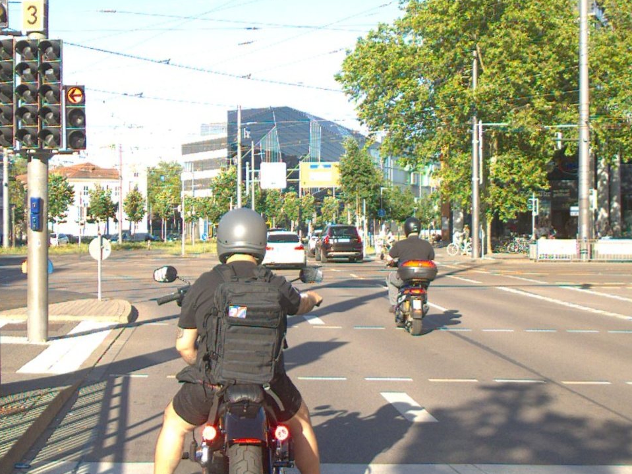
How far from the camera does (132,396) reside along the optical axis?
9.59 meters

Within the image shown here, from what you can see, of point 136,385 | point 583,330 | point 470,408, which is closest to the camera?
point 470,408

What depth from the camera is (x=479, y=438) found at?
8.12m

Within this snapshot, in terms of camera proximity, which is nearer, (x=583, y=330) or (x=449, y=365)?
(x=449, y=365)

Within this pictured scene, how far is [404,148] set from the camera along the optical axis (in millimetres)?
68928

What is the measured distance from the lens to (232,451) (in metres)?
4.88

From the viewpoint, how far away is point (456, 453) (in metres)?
7.51

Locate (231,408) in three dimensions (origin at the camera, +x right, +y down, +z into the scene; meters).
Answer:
(-0.39, 0.76, 4.91)

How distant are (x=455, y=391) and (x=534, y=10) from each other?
54.2m

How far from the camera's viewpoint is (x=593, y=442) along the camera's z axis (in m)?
8.10

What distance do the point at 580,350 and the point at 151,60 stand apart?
15258 mm

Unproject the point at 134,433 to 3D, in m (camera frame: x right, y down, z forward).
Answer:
(-1.37, 1.41, 7.96)

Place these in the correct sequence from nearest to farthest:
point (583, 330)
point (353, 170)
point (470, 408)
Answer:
point (470, 408) < point (583, 330) < point (353, 170)

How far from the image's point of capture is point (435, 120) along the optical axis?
66021 millimetres

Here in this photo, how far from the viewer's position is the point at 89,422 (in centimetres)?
842

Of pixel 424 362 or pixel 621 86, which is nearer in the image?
pixel 424 362

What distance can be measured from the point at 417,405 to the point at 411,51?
53765 mm

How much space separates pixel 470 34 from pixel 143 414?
2237 inches

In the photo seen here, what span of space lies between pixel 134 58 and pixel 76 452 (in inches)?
769

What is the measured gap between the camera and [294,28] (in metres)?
26.7

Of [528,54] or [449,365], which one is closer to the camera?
[449,365]

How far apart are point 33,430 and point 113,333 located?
7728 millimetres

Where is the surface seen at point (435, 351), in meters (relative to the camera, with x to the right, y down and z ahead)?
(1.52, 1.40, 13.85)
